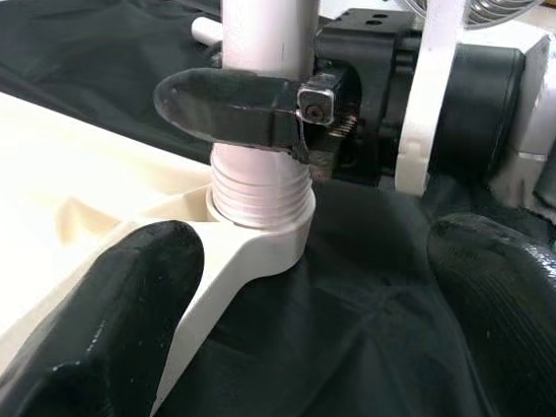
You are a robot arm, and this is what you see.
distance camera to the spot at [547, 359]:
0.060 m
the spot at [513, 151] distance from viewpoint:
0.120 m
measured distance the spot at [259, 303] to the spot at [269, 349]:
0.024 m
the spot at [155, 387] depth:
0.076 m
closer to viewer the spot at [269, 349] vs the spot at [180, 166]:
the spot at [269, 349]
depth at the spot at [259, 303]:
0.199 m
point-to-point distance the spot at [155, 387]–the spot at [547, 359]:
0.065 m
